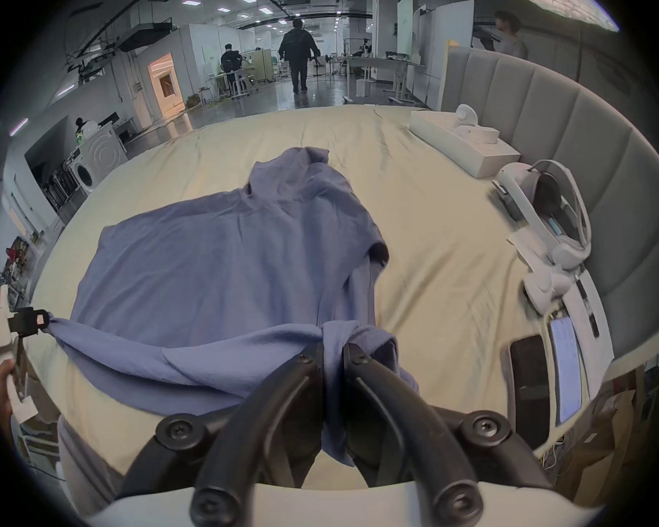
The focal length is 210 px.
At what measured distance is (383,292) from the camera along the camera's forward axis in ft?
0.763

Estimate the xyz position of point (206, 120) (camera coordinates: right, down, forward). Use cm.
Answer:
(-231.8, -267.2, 279.5)

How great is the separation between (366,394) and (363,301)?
154 millimetres

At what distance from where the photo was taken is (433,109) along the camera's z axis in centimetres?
219.2

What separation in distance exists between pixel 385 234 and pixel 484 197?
26.2 centimetres

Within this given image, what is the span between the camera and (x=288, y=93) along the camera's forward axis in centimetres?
320.2

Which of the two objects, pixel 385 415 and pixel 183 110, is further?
pixel 183 110

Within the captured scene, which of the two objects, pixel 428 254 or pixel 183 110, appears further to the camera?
pixel 183 110

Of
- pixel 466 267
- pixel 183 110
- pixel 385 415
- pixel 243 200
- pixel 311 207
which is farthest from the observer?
pixel 183 110

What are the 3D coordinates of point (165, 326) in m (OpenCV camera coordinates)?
(-0.217, 0.084, 0.209)

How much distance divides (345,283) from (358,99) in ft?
11.569

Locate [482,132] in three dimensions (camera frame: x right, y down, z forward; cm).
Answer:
(39.4, -33.8, 36.3)

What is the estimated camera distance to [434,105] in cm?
213.0

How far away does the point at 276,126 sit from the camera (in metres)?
0.569

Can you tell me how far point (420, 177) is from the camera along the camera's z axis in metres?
0.365

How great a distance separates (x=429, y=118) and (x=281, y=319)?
0.630m

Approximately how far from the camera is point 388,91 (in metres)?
3.113

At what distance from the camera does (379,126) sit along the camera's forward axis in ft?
1.748

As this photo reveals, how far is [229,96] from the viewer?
3820 mm

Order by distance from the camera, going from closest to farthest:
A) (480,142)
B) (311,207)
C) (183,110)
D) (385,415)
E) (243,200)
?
1. (385,415)
2. (311,207)
3. (243,200)
4. (480,142)
5. (183,110)

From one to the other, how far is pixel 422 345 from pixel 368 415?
15.9cm

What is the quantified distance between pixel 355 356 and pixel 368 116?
0.772 meters

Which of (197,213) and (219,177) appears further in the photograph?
(219,177)
